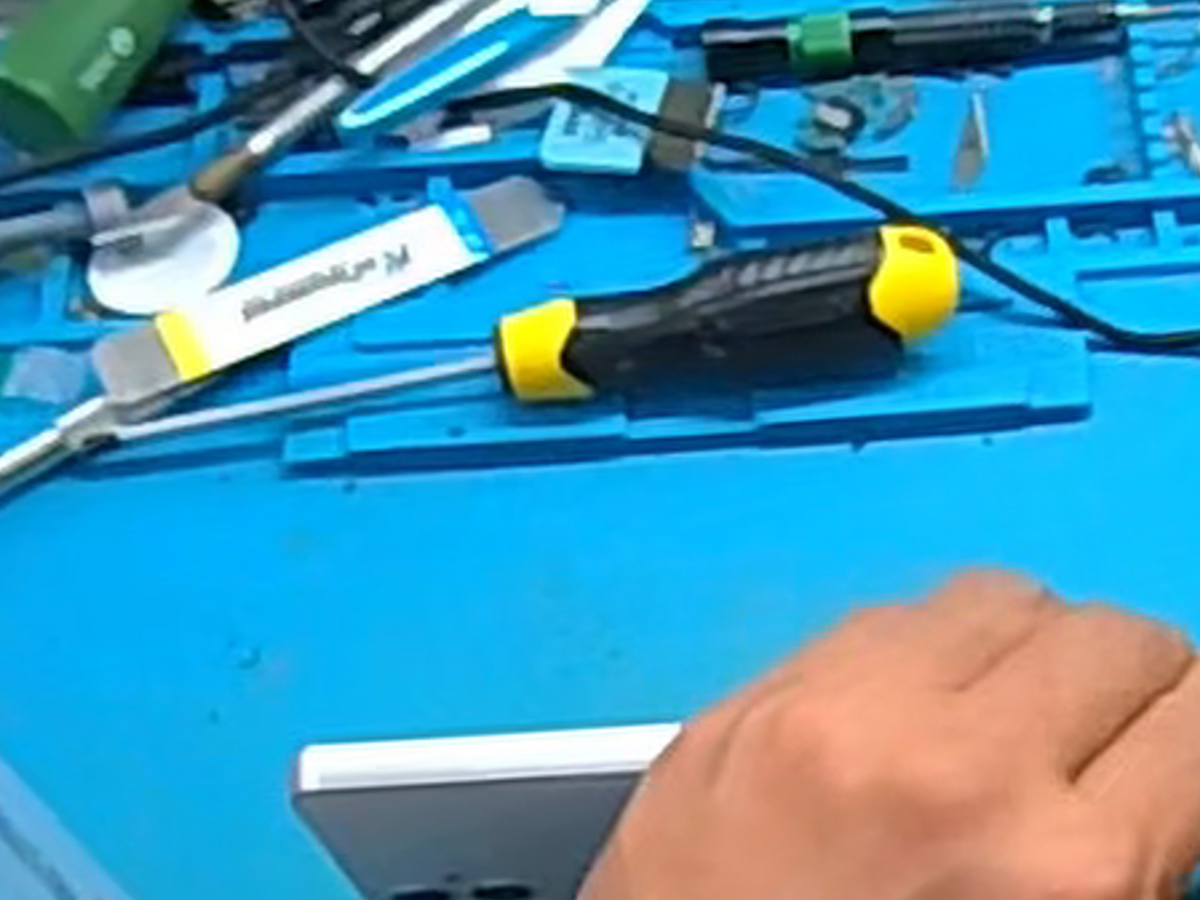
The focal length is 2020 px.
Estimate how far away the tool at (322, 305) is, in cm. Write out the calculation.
Opposite edges: (95, 384), (550, 198)
Real size across the line of sight ≈ 11.8 cm
Size in the image = √((550 - 95)² + (384 - 198)²) = 492 px
Depth = focal length × real size / size in the image = 2020 × 11.8 / 492 = 48.4 cm
